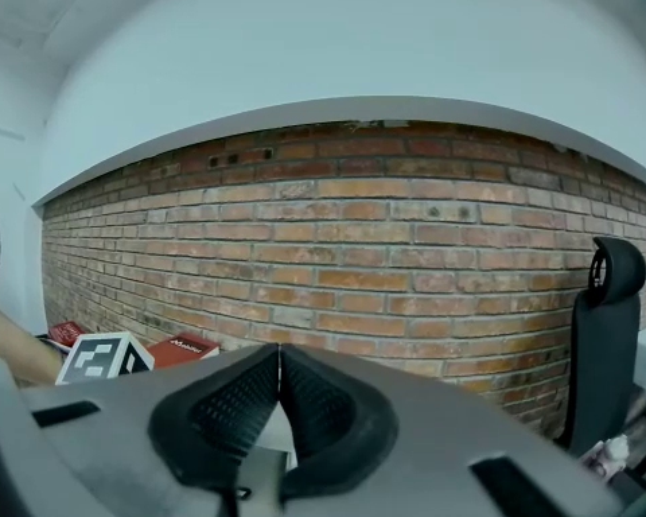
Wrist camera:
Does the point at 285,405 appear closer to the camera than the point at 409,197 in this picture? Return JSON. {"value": true}
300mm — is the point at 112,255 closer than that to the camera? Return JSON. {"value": false}
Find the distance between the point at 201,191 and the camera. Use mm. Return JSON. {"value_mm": 550}
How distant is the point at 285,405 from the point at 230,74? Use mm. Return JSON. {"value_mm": 657}
